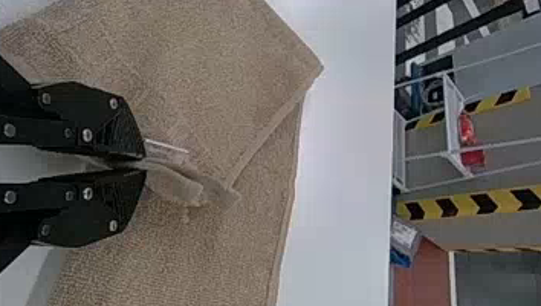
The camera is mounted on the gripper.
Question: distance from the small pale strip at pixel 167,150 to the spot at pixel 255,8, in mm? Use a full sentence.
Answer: The estimated distance from the spot at pixel 255,8 to the small pale strip at pixel 167,150 is 212 mm.

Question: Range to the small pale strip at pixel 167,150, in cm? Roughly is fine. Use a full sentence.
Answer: From the lens, the small pale strip at pixel 167,150 is about 24 cm away.

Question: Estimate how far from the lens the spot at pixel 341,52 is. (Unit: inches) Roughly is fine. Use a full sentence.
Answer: Along the camera's viewing axis, the spot at pixel 341,52 is 19 in out.

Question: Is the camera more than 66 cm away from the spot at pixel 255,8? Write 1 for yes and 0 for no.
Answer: 0

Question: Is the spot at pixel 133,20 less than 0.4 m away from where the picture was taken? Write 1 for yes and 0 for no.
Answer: 1

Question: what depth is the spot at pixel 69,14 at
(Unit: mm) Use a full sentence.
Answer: Measured from the camera, the spot at pixel 69,14 is 227 mm away.

